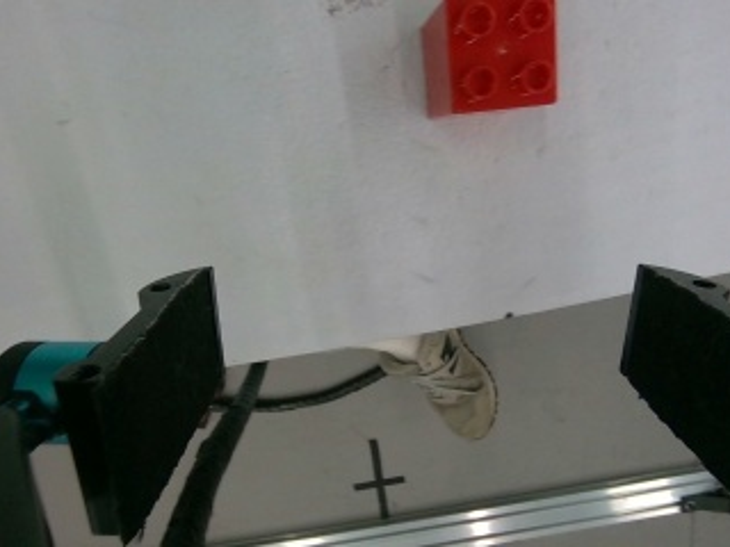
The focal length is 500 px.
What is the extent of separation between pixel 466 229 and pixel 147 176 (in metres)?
0.122

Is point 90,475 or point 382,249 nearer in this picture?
point 90,475

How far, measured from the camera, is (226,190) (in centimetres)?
18.5

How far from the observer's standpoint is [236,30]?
171 mm

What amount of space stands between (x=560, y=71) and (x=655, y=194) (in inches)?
2.52

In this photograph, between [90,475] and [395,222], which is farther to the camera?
[395,222]

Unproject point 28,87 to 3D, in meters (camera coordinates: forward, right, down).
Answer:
(0.173, -0.118, -0.065)

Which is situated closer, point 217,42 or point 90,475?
point 90,475

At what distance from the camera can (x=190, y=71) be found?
0.570 feet

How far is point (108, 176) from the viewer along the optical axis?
0.182m

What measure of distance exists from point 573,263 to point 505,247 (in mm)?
30

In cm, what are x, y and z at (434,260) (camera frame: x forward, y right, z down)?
(19.8, 2.8, -0.5)

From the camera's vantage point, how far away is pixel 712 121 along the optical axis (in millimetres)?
191

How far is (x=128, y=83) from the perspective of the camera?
0.174m

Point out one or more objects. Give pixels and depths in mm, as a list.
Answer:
- brick [491,55]: 139 mm

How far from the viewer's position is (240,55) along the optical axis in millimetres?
173

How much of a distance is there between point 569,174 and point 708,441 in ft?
0.440

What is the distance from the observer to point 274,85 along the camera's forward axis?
17.6cm
